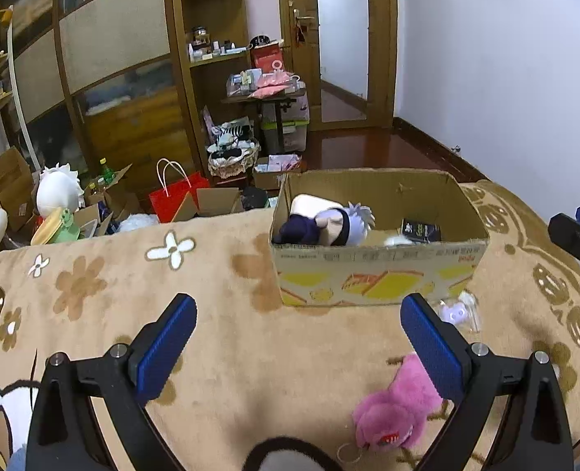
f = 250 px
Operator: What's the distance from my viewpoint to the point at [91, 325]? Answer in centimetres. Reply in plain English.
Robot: In camera coordinates, the point at [91, 325] has a depth of 29.1 centimetres.
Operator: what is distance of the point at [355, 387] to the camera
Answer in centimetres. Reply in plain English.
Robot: From the viewpoint of this photo, the point at [355, 387] is 22.8 centimetres away.
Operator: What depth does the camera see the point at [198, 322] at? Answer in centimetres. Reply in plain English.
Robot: From the lens, the point at [198, 322] is about 30.3 centimetres away.
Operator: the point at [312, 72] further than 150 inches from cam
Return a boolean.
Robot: false
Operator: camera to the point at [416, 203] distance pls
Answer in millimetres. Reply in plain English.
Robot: From where the picture was taken, the point at [416, 203] is about 350 millimetres away.
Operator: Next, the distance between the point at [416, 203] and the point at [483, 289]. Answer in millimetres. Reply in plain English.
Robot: In the real scene, the point at [416, 203] and the point at [483, 289] are separated by 167 millimetres, point to point.
